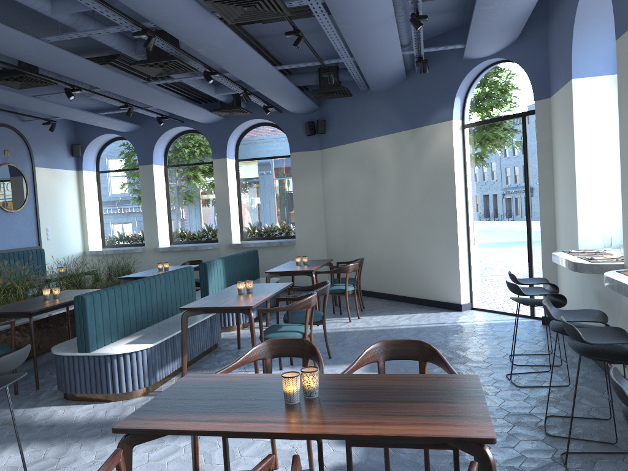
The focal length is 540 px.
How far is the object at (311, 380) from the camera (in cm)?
235.1
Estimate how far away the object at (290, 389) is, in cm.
229.3
